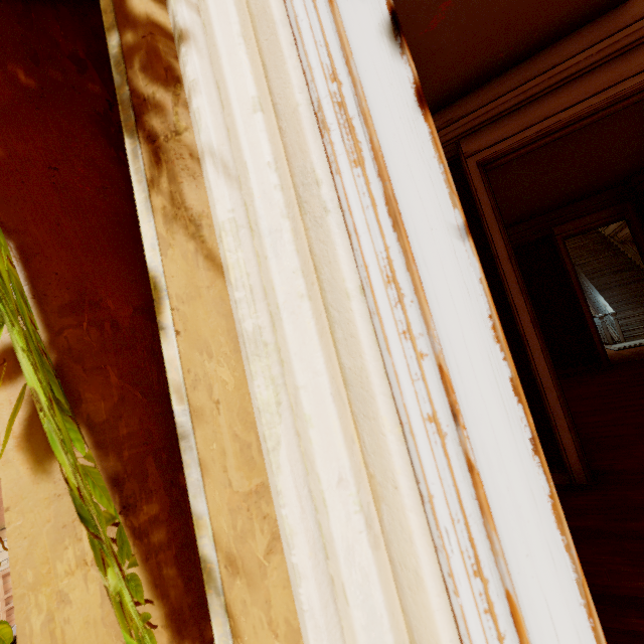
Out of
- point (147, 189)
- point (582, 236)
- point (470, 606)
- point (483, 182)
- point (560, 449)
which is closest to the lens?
point (470, 606)

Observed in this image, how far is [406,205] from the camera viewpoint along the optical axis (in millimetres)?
559

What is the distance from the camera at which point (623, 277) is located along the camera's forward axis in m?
11.8

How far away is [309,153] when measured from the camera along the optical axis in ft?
1.93

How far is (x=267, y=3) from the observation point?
2.10ft

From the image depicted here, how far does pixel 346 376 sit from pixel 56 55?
1266 mm

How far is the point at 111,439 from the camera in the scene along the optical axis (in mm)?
792

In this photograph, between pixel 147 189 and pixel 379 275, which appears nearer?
pixel 379 275

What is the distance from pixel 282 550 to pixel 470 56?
3.80 metres

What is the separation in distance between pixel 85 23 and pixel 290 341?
1.30m

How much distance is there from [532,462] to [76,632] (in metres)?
0.99

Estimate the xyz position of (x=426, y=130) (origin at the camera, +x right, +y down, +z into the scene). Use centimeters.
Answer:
(21, -39, 65)

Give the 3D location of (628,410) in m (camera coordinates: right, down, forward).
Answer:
(4.11, 1.18, 4.32)

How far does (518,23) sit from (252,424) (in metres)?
3.74

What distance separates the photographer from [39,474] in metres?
0.72

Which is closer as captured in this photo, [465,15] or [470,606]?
[470,606]

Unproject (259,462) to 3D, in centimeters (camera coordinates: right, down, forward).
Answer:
(-11, 25, 57)

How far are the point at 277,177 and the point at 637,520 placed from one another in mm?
3238

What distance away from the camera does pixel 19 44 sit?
0.91 meters

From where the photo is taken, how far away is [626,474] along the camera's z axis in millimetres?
2816

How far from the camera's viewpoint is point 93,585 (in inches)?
28.1

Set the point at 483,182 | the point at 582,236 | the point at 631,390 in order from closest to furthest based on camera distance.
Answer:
the point at 483,182, the point at 631,390, the point at 582,236
